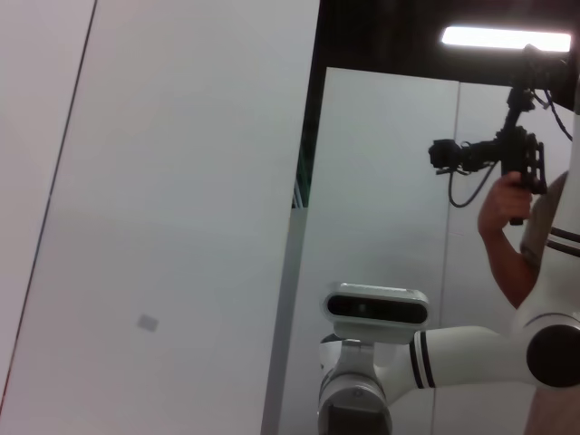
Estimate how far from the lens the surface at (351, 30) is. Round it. 3.92 metres.
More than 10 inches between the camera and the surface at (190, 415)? Yes.
